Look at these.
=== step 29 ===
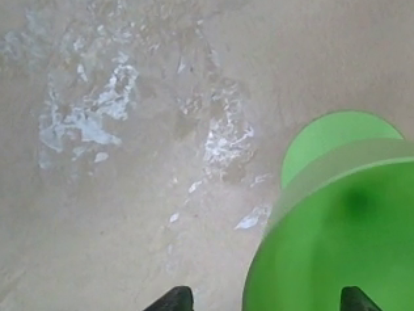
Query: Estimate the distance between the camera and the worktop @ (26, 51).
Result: The range from the camera to the worktop @ (26, 51) is 30.1 centimetres.
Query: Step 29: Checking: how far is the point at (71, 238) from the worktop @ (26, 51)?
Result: The segment joining the point at (71, 238) and the worktop @ (26, 51) has a length of 10.6 centimetres.
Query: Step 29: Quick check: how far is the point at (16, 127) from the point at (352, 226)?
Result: The point at (16, 127) and the point at (352, 226) are 19.8 centimetres apart.
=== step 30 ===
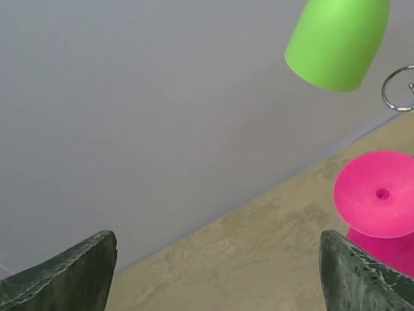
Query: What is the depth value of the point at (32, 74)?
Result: From where the picture was taken, the point at (32, 74) is about 53.5 centimetres away.
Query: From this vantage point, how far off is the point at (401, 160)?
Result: The range from the camera to the point at (401, 160) is 31.3 centimetres.
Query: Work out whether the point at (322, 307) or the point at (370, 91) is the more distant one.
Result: Of the point at (322, 307) and the point at (370, 91), the one with the larger depth is the point at (370, 91).
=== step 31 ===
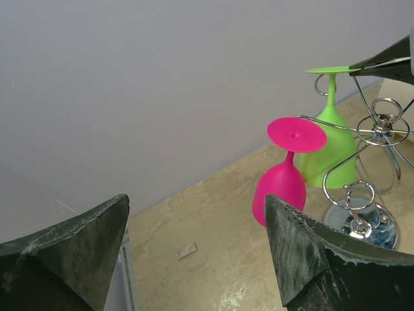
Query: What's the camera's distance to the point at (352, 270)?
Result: The distance from the camera to the point at (352, 270) comes out to 6.0 centimetres.
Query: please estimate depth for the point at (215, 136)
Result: The point at (215, 136) has a depth from the camera of 71.4 centimetres.
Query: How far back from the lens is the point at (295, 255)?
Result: Along the camera's viewing axis, the point at (295, 255) is 9.8 centimetres out.
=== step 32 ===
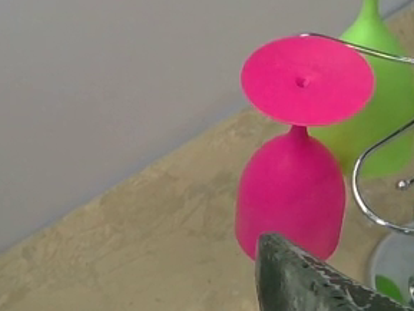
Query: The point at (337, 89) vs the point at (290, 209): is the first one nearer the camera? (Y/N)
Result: Y.
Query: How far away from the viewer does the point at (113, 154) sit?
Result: The distance between the lens and the point at (113, 154) is 75.0 centimetres.
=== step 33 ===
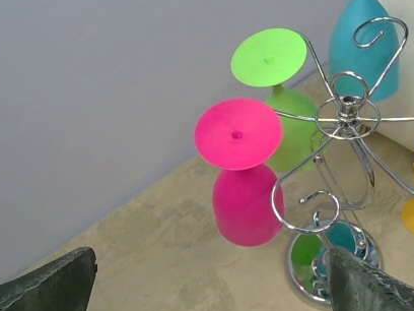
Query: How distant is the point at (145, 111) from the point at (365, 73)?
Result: The distance from the point at (365, 73) to the point at (145, 111) is 38.1 centimetres.
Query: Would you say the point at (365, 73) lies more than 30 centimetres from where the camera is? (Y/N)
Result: Y.
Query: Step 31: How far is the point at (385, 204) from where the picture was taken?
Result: Relative to the camera, the point at (385, 204) sits at a depth of 56.2 centimetres.
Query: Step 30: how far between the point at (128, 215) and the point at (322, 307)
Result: The 3D distance between the point at (128, 215) and the point at (322, 307) comes to 36.0 centimetres.
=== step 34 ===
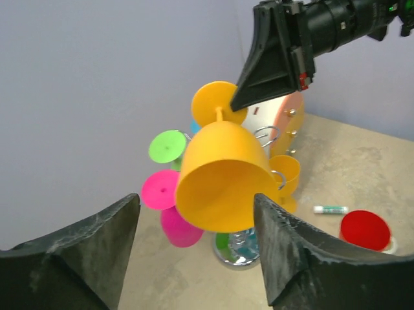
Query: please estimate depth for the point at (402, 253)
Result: Relative to the camera, the point at (402, 253) sits at a depth of 56.8 centimetres.
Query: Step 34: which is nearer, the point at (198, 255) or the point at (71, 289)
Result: Comparing the point at (198, 255) with the point at (71, 289), the nearer to the camera is the point at (71, 289).
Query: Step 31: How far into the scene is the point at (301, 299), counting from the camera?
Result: Judging by eye, the point at (301, 299) is 9.2 centimetres from the camera.
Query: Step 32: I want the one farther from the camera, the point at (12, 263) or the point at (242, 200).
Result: Between the point at (12, 263) and the point at (242, 200), the one lying at greater depth is the point at (12, 263).
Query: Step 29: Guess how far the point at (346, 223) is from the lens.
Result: The point at (346, 223) appears at a camera distance of 22.2 centimetres.
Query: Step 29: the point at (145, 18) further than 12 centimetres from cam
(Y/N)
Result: Y.
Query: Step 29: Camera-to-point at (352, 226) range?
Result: The camera sees the point at (352, 226) at a depth of 22.0 centimetres.
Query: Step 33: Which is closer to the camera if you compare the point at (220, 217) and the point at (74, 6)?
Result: Between the point at (220, 217) and the point at (74, 6), the lens is nearest to the point at (220, 217).
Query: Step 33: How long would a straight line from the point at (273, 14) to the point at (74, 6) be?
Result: The straight-line distance between the point at (273, 14) and the point at (74, 6) is 36.0 centimetres.
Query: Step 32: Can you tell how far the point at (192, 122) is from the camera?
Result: The point at (192, 122) sits 79.0 centimetres from the camera.
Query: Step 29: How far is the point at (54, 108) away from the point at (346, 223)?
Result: The estimated distance from the point at (346, 223) to the point at (54, 108) is 17.6 centimetres.
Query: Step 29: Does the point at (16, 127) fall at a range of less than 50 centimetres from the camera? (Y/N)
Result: Y.
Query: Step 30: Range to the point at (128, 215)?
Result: Judging by eye, the point at (128, 215) is 72.4 centimetres from the camera.
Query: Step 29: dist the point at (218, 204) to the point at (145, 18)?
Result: The straight-line distance between the point at (218, 204) and the point at (145, 18) is 10.6 centimetres.
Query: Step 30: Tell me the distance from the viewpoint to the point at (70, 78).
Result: The photo places the point at (70, 78) at a depth of 55.2 centimetres.
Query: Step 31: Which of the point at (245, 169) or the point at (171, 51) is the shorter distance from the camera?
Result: For the point at (245, 169) versus the point at (171, 51), closer to the camera is the point at (171, 51).
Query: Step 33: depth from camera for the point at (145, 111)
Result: Looking through the camera, the point at (145, 111) is about 69.1 centimetres away.
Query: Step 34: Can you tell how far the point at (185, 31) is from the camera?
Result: The estimated depth of the point at (185, 31) from the camera is 75.6 centimetres.
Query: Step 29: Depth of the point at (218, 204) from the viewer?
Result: The camera depth at the point at (218, 204) is 29.6 centimetres.
